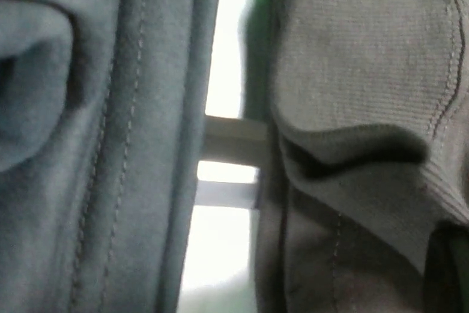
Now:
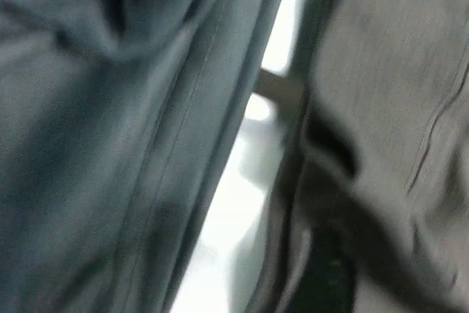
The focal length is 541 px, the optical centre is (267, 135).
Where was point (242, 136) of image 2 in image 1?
[200, 212]
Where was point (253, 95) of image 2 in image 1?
[202, 157]
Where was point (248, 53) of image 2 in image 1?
[185, 107]
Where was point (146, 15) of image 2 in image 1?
[14, 106]
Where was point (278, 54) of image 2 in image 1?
[225, 97]
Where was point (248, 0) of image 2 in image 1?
[170, 42]
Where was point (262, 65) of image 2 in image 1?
[208, 115]
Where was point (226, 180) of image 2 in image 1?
[191, 274]
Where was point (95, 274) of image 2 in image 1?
out of view
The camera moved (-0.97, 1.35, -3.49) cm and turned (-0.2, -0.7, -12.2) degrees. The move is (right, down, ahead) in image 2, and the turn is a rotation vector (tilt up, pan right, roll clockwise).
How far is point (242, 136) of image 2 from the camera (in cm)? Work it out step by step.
Same point in image 1: (200, 212)
Lens distortion: small
Without the rotation = (200, 212) rotated by (0.2, 0.7, 12.2) degrees = (192, 195)
Shift in y = 195 - 136 = 59 px
Pixels from centre = 195 - 135 = 60 px
Depth = (focal length · move down - pixels from centre · move ahead) / shift = (541 · 1.35 - 60 · (-3.49)) / 59 = (730.35 - (-209.4)) / 59 = 939.75 / 59 = 15.9 cm
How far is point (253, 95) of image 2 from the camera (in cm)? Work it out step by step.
Same point in image 1: (202, 157)
Lens distortion: small
Without the rotation = (202, 157) rotated by (0.2, 0.7, 12.2) degrees = (206, 142)
Shift in x = 206 - 253 = -47 px
Pixels from centre = 206 - 267 = -61 px
Depth = (focal length · move right - pixels from centre · move ahead) / shift = (541 · (-0.97) - (-61) · (-3.49)) / (-47) = (-524.77 - 212.89) / (-47) = -737.66 / (-47) = 15.7 cm
